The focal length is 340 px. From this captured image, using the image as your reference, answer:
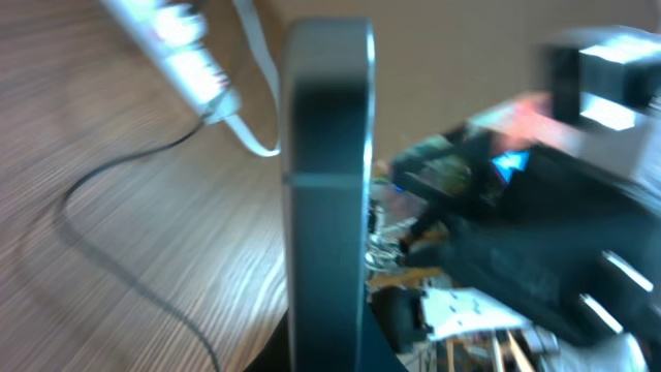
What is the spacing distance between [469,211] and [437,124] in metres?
0.658

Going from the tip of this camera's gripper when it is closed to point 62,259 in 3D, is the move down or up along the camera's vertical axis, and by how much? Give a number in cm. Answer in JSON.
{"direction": "down", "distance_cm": 2.9}

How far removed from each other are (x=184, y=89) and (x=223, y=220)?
0.612 feet

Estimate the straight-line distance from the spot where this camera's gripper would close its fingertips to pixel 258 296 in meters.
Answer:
0.381

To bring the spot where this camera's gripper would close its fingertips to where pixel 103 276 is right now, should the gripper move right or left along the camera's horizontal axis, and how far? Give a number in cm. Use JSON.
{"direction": "left", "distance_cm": 20.8}

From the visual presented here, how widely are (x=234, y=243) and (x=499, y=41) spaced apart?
2.177ft

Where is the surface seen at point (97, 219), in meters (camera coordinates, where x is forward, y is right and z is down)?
(0.316, -0.223, 0.031)

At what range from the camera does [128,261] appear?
0.326 metres

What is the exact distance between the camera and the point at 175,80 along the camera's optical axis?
44.7 cm

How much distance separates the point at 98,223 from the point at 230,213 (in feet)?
0.534

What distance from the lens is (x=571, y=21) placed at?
0.648 metres

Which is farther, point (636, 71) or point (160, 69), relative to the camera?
point (160, 69)

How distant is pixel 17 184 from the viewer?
274 millimetres

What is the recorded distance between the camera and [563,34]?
666 millimetres

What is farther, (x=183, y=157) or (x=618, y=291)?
(x=183, y=157)

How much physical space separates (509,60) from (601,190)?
67.2cm

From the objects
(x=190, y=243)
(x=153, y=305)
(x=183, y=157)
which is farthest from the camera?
(x=183, y=157)

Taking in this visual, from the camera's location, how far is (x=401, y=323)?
0.443m

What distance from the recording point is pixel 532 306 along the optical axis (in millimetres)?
139

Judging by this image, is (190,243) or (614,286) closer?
(614,286)

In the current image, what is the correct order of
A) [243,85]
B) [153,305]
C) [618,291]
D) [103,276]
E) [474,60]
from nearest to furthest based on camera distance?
[618,291] < [103,276] < [153,305] < [243,85] < [474,60]

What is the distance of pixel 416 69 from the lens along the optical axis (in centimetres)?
76.9

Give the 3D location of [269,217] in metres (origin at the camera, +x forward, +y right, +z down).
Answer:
(0.515, -0.096, 0.047)

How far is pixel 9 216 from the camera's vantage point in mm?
264

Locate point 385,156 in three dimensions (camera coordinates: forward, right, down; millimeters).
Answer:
(939, 152, -85)

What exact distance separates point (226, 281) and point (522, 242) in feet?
1.185

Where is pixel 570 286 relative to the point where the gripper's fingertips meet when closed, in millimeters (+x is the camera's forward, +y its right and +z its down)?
(39, 98, 7)
